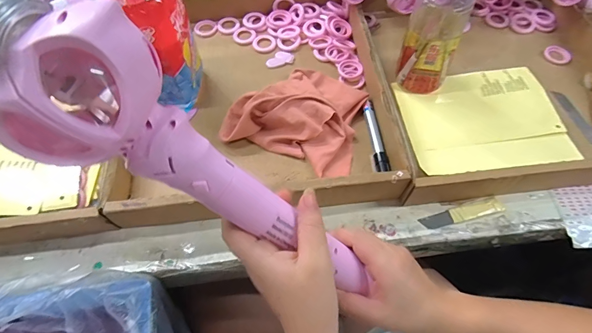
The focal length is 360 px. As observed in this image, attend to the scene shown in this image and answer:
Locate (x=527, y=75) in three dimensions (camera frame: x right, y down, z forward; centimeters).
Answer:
(34.2, -13.4, 53.2)

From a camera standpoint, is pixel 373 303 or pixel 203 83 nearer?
pixel 373 303

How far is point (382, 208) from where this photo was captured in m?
0.45

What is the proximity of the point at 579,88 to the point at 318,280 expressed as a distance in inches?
20.49

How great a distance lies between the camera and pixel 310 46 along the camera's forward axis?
0.57 meters

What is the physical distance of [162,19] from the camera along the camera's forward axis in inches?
15.95

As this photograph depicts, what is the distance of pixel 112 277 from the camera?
37.4cm

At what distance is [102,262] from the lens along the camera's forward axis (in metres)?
0.41

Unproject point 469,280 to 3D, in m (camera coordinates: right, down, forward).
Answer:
(0.451, 0.298, 0.938)

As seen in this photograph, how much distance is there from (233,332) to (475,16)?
639mm

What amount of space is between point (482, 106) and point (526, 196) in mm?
140

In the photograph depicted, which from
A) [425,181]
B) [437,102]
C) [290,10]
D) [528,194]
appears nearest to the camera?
[425,181]

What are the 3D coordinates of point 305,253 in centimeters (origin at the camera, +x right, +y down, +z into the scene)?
(0.7, 6.5, 26.7)

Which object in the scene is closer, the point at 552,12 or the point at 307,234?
the point at 307,234

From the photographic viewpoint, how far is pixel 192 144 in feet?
0.78

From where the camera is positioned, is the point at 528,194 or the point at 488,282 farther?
the point at 488,282

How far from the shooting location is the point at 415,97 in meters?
0.52

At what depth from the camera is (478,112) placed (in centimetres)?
51.0

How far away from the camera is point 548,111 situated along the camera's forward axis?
50.4 centimetres

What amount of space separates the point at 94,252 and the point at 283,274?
278 millimetres

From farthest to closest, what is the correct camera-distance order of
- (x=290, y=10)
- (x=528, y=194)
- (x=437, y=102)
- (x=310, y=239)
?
(x=290, y=10) > (x=437, y=102) > (x=528, y=194) > (x=310, y=239)

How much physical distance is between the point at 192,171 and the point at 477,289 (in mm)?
924

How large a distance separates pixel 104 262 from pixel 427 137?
17.01 inches
